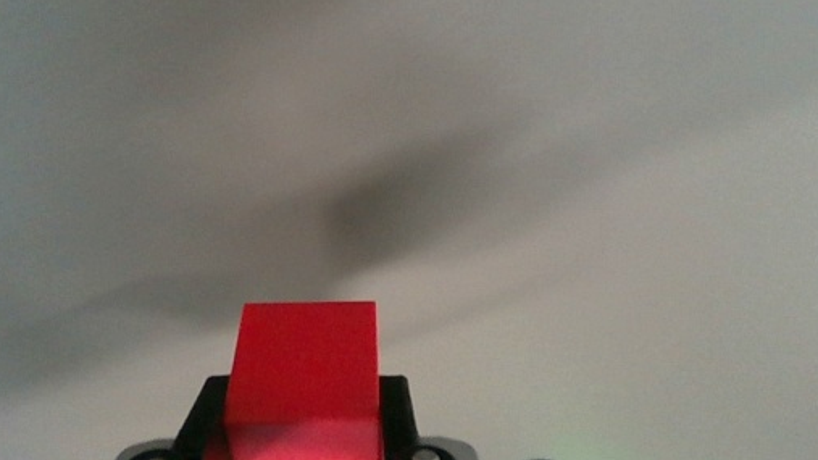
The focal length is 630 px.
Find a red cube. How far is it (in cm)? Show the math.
Location: (305, 401)
Edge pixels: (225, 401), (378, 401)
Span in the image = 378 - 225 = 153 px
Physical span ≈ 3.4 cm
Distance from the camera = focal length * physical span / span in the image = 630 * 3.4 / 153 = 14.0 cm
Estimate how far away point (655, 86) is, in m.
0.17
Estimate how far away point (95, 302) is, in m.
0.21
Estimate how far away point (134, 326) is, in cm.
21.9
